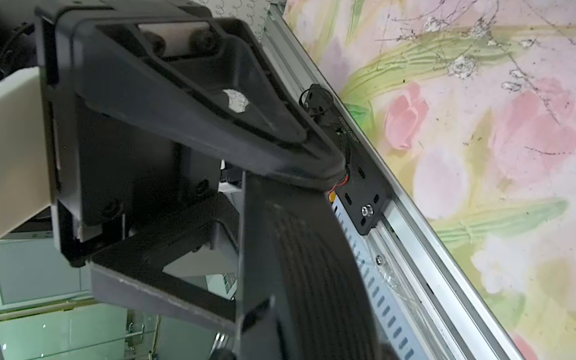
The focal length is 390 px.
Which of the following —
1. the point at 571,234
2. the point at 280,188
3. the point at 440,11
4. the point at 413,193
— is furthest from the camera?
the point at 413,193

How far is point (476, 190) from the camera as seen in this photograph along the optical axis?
1.051 feet

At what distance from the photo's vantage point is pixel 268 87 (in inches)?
5.13

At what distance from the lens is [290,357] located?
73mm

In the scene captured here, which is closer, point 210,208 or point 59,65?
point 59,65

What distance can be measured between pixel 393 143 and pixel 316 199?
321mm

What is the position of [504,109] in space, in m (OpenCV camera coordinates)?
(0.166, -0.052, 0.290)

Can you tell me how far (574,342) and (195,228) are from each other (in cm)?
26.0

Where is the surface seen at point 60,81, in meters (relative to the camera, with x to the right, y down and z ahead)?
(-0.073, -0.030, 0.125)

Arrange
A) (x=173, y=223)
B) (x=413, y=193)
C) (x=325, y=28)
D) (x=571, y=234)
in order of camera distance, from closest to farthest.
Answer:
(x=173, y=223) → (x=571, y=234) → (x=413, y=193) → (x=325, y=28)

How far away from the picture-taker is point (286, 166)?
0.345ft

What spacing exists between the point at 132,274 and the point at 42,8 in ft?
0.290

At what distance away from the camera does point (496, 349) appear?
317 mm

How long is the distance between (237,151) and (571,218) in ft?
0.830

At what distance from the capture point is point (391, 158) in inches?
16.13

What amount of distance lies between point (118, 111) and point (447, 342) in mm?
349

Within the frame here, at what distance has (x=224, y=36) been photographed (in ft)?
0.453

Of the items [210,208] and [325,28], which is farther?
[325,28]

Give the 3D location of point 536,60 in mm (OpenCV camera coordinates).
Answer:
(177, -80, 265)

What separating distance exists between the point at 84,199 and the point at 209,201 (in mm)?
59

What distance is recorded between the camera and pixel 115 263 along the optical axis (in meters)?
0.149

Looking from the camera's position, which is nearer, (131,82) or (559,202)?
(131,82)

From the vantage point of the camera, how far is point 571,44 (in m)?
0.244
